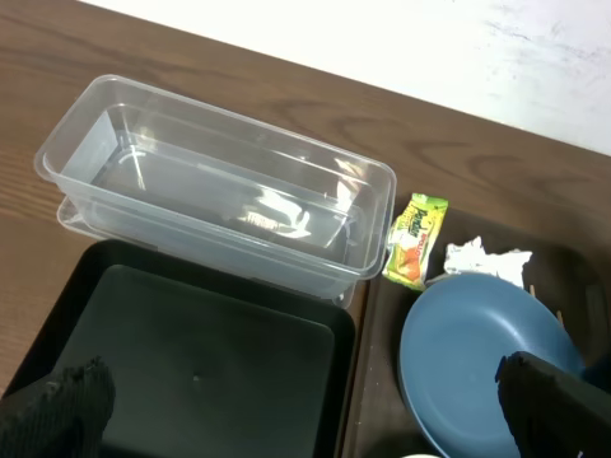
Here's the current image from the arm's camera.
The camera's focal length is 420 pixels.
What is the depth gap between the gripper fingertips and the brown tray seen at [383, 437], along the approach direction only?
1: 30.4cm
2: 19.6cm
3: 47.2cm
2
Tell me whether the brown tray seen at [383, 437] is above or below the gripper axis in the wrist view, and how far.
1: 28.0cm down
2: 28.0cm up
1
distance from camera to the white tissue?
1: 169.1cm
2: 90.6cm
3: 48.5cm
3
